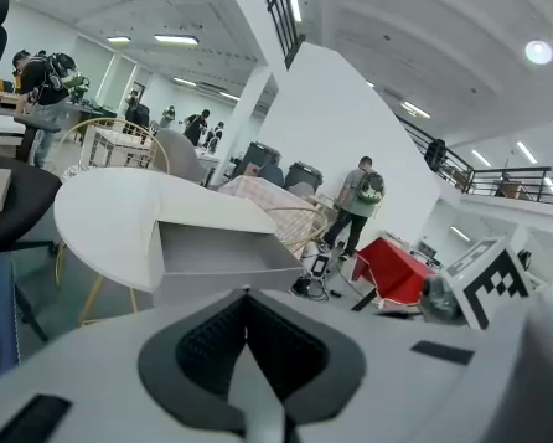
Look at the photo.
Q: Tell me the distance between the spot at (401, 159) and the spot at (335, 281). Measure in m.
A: 2.879 metres.
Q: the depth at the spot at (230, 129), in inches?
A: 116.0 inches.
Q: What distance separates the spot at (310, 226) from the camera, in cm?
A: 134.1 centimetres.
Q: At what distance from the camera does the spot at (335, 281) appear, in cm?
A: 226.5 centimetres.
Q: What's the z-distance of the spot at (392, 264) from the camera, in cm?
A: 97.1 centimetres.
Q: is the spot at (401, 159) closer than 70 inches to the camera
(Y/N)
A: N.
